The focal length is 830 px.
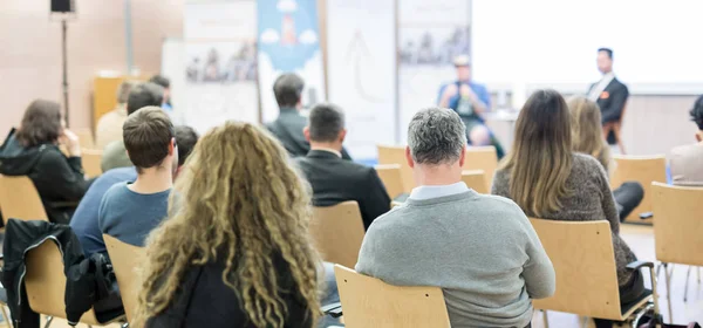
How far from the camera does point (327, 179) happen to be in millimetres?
3850

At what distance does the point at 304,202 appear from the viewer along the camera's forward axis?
200 centimetres

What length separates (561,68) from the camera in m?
9.77

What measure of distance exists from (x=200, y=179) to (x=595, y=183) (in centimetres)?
195

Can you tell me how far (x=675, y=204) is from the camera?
398 cm

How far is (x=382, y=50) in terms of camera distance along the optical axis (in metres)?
8.80

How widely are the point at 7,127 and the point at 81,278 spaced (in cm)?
654

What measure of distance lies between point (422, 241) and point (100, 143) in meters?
4.46

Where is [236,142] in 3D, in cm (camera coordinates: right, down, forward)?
(-27, -5, 191)

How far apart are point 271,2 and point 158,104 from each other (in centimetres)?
408

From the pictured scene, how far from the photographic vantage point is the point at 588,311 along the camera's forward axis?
3.30 metres

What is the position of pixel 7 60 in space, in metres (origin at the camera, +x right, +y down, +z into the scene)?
(-3.70, -1.11, 8.92)

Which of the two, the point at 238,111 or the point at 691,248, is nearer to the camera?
the point at 691,248

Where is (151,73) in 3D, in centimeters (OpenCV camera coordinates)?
(-261, -119, 1086)

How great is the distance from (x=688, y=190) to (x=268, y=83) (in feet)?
18.0

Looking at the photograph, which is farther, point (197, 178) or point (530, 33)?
point (530, 33)

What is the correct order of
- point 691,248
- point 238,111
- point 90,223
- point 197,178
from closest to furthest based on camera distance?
point 197,178 < point 90,223 < point 691,248 < point 238,111

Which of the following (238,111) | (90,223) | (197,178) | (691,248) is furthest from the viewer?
(238,111)

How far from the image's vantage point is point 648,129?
941 cm

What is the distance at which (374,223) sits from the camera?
2.37 metres

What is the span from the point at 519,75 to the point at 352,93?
2.32 m

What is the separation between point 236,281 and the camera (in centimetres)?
182

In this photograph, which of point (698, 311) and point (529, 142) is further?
point (698, 311)
